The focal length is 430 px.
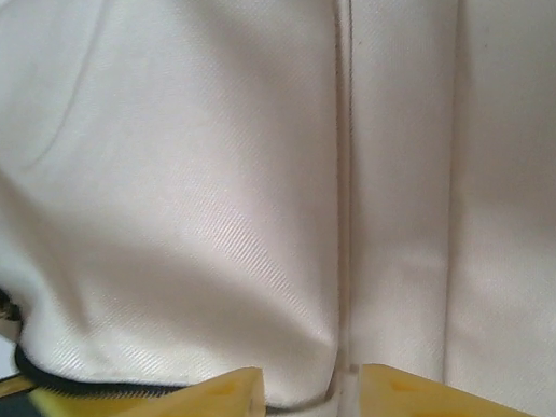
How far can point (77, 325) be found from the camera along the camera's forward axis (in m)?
0.136

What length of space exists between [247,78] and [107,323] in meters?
0.087

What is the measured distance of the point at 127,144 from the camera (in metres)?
0.142

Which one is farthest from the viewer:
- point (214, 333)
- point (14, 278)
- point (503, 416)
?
point (14, 278)

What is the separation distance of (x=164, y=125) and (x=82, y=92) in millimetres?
35

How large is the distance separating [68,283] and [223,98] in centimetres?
8.0

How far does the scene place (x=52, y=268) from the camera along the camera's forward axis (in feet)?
0.480

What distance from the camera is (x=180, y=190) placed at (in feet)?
0.439

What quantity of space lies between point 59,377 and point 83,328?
0.017m

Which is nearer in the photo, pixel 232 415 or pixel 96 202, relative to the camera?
pixel 232 415

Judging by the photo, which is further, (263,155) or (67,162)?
(67,162)

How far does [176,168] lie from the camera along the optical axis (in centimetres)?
13.4

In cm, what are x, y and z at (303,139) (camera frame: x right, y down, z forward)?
(0.8, -2.1, 13.3)

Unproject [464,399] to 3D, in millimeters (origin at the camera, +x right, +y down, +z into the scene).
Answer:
(32, 32, 69)

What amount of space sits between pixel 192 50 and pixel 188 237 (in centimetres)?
5.6

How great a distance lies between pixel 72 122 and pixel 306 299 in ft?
0.328

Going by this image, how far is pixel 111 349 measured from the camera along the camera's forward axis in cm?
13.1

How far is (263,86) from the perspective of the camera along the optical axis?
0.423 feet

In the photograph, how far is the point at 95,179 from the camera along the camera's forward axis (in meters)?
0.146

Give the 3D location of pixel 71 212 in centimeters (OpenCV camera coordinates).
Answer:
(-7.1, 0.2, 15.1)

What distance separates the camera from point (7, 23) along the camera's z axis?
17.2cm

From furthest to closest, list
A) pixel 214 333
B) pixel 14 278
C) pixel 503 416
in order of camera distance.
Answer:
pixel 14 278 → pixel 214 333 → pixel 503 416

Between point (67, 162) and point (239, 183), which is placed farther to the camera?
point (67, 162)
